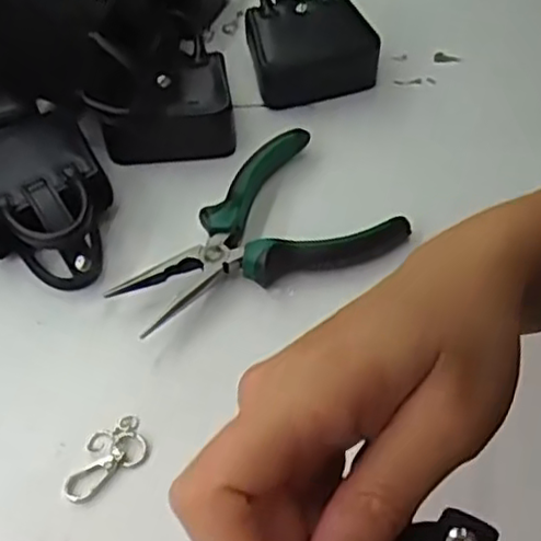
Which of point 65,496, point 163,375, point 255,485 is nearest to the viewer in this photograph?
point 255,485

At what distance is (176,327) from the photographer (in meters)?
0.361

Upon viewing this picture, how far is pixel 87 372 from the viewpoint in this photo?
35.3 centimetres

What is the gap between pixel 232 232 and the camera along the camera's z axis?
39.0cm

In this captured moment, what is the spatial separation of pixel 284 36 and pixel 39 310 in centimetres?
22.1

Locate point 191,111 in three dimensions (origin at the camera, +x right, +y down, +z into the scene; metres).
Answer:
(-0.045, -0.089, 0.420)

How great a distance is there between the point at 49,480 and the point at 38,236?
11.9cm

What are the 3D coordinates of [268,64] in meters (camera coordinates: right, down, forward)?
(-0.001, -0.123, 0.445)

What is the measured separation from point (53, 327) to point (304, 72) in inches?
8.41

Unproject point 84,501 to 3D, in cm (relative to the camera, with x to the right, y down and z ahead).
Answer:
(-8.1, 10.1, 31.3)

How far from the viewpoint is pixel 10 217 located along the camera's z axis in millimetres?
372

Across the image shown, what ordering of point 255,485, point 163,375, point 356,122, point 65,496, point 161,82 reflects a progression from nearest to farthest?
point 255,485 → point 65,496 → point 163,375 → point 161,82 → point 356,122

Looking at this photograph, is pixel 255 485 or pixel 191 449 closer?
pixel 255 485

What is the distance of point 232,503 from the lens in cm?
15.9

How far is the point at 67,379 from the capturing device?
35.2cm

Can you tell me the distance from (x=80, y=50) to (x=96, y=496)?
0.772ft

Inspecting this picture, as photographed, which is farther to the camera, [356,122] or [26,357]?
[356,122]

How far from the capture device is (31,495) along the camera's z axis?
31.7 centimetres

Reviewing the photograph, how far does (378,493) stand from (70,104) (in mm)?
333

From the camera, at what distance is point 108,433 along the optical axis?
33.2 centimetres

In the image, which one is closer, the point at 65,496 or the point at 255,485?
the point at 255,485

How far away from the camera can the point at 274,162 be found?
16.69 inches

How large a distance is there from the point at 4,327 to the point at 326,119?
0.780 ft
